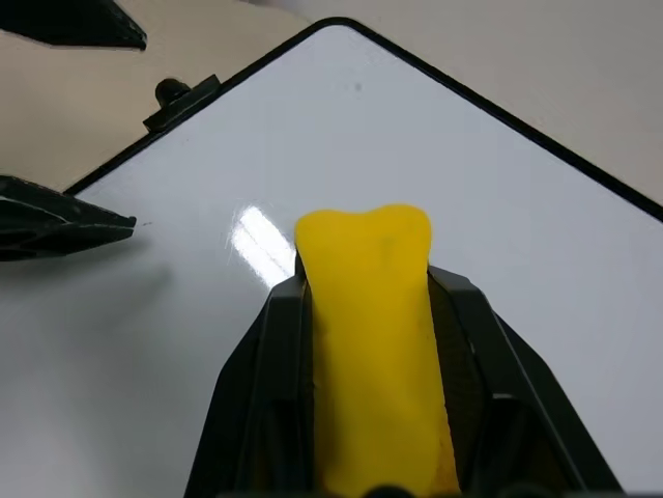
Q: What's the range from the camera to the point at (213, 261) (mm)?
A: roughly 118 millimeters
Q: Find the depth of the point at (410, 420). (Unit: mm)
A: roughly 84 millimeters
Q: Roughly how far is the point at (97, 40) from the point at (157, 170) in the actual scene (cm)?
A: roughly 4.1 centimeters
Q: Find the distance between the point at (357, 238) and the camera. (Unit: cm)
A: roughly 10.7 centimeters
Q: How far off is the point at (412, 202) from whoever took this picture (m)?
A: roughly 0.122 meters
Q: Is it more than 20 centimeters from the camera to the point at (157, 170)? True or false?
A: false
